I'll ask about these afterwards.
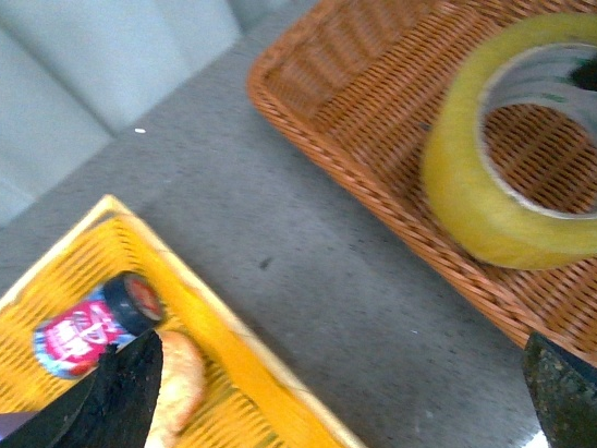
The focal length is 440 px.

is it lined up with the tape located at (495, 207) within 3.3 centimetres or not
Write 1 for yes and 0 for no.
0
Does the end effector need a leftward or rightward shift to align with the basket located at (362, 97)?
right
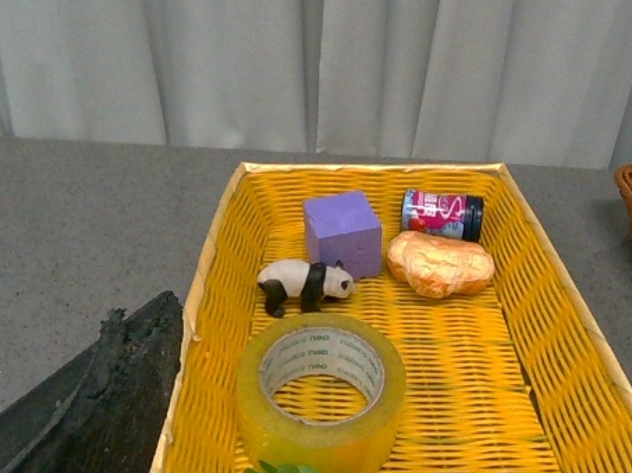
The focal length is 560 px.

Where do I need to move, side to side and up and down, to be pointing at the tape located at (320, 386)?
3.7 centimetres to the left; 25.4 centimetres down
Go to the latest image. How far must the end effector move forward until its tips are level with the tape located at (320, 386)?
about 21.4 centimetres
